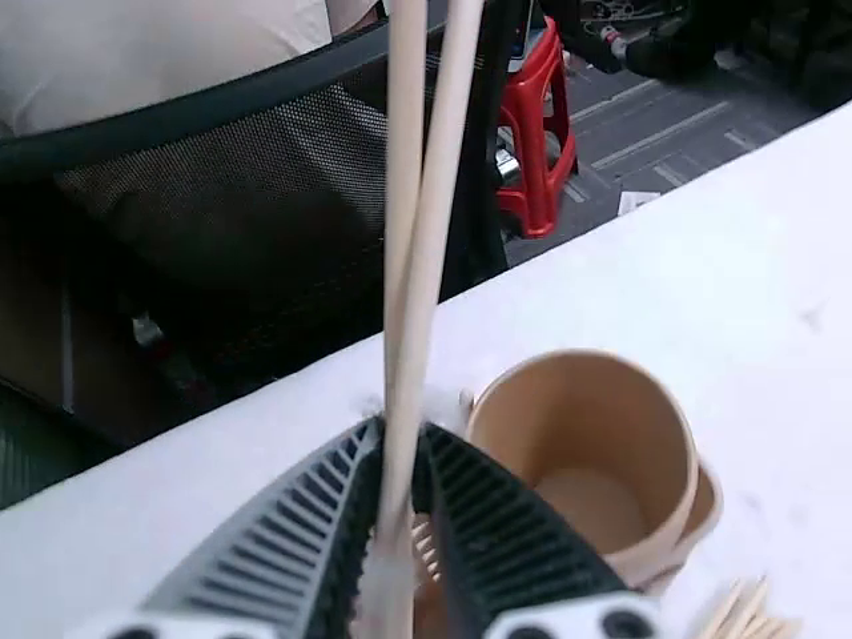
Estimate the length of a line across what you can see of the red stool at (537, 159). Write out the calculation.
True span ≈ 33.3 cm
Endpoints: (536, 236), (539, 42)
Apparent span = sqrt((539 - 536)^2 + (236 - 42)^2) = 194 px
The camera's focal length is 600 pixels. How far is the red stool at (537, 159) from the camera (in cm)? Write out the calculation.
Distance from the camera = focal length * true span / apparent span = 600 * 33.3 / 194 = 103.0 cm
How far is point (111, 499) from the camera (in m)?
0.411
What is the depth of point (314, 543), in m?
0.096
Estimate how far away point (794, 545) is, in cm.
30.9
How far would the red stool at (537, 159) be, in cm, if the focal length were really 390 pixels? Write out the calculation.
Distance from the camera = focal length * true span / apparent span = 390 * 33.3 / 194 = 66.9 cm
